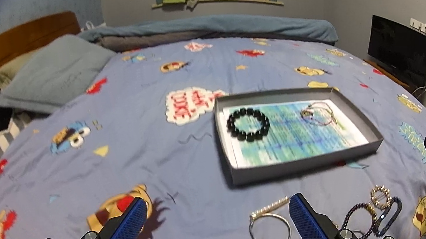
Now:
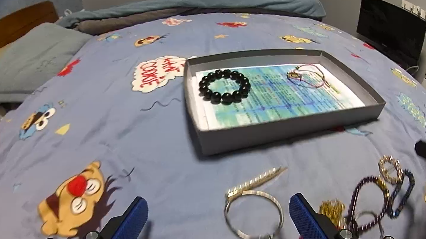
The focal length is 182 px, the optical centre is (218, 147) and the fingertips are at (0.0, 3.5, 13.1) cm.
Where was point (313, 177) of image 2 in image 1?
[315, 205]
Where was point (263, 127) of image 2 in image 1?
[279, 165]
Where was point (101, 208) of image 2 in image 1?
[151, 224]
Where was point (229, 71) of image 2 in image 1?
[252, 110]
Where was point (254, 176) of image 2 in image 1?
[271, 202]
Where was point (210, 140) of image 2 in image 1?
[239, 175]
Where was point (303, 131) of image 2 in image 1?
[312, 166]
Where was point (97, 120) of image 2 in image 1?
[137, 147]
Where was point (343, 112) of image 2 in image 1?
[345, 150]
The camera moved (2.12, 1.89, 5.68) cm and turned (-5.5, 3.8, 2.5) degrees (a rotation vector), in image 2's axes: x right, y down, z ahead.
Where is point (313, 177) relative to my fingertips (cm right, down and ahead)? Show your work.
Match in image 1: (315, 205)
Lens distortion: too large to triangulate
Depth by eye ~ 15.9 cm
Right of the camera ~ 9.2 cm
Down from the camera ~ 2.9 cm
Offset = (right, down, depth) - fingertips = (9.2, 2.9, 15.9) - (0.0, 3.5, 13.1) = (9.2, -0.6, 2.8) cm
Between the fingers? no
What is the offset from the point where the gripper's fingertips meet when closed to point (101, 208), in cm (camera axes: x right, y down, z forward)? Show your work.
Match in image 1: (151, 224)
Lens distortion: too large to triangulate
Depth by eye ~ 13.7 cm
Right of the camera ~ -11.0 cm
Down from the camera ~ 5.7 cm
Offset = (right, down, depth) - fingertips = (-11.0, 5.7, 13.7) - (0.0, 3.5, 13.1) = (-11.0, 2.2, 0.6) cm
Between the fingers? no
